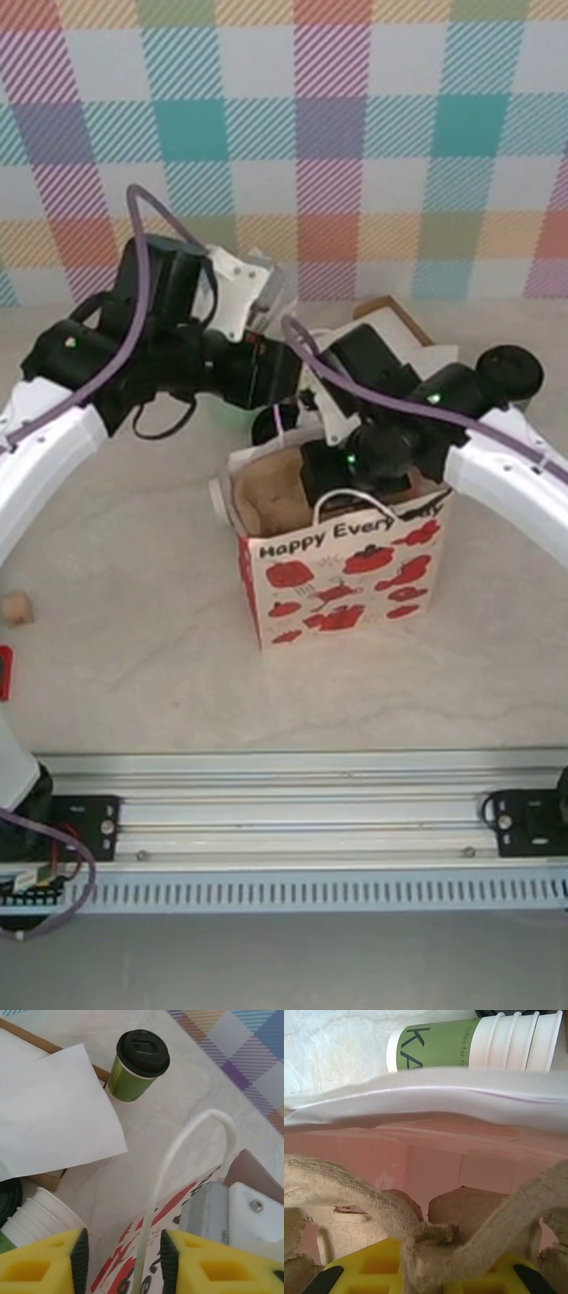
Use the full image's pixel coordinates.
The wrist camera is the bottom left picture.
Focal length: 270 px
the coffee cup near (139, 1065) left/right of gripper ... right
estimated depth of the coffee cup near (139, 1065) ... 402mm
